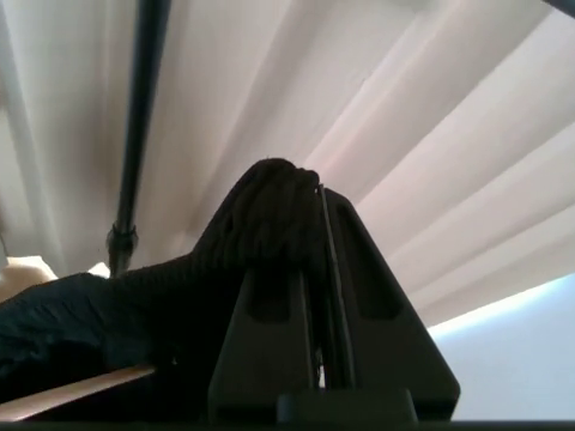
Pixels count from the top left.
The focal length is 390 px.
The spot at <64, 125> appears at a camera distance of 64 centimeters.
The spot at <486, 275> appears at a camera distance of 110 centimeters.
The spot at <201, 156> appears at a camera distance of 77 centimeters.
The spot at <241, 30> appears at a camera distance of 52 centimeters.
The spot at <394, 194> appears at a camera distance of 80 centimeters.
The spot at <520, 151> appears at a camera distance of 67 centimeters.
